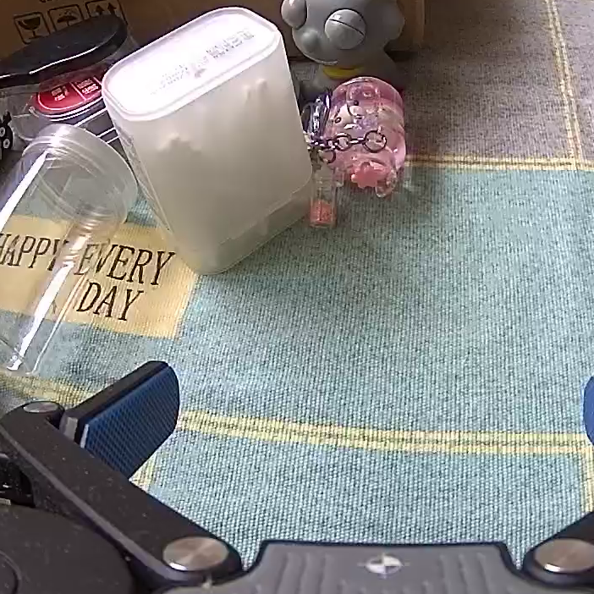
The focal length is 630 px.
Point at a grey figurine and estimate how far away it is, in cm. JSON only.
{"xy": [341, 13], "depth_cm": 25.6}
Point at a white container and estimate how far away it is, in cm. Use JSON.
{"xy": [204, 112], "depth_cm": 19.8}
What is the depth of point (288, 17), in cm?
27.2
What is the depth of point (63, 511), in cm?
6.7
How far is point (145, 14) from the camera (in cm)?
30.1
